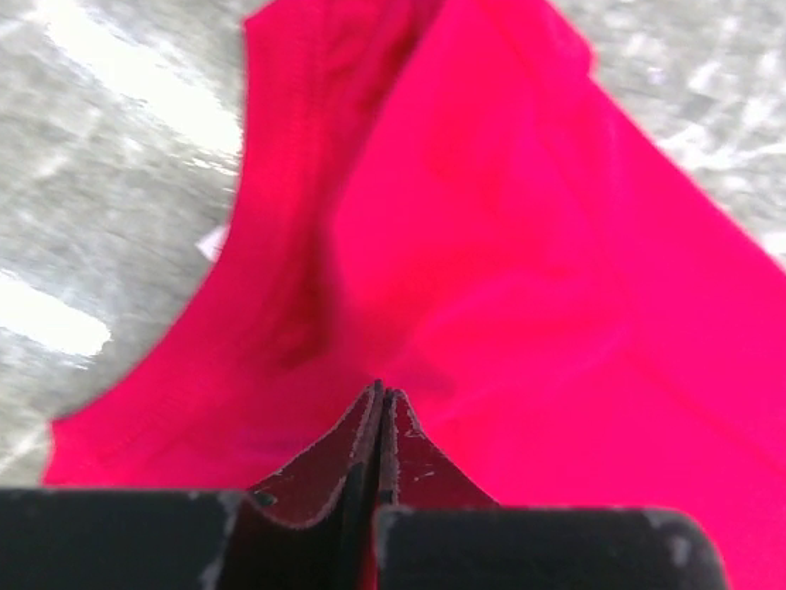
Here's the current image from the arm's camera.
> What distance is the fabric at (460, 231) from the robot's fingertips?
3.7 inches.
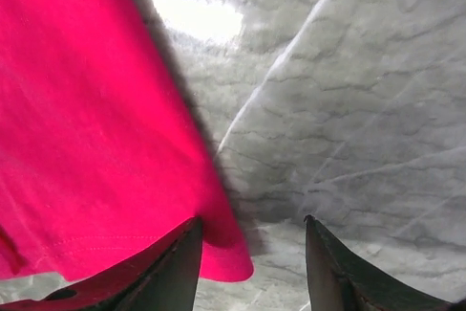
> What distance is the fabric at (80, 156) from the robot's fingertips?
2.9 inches.
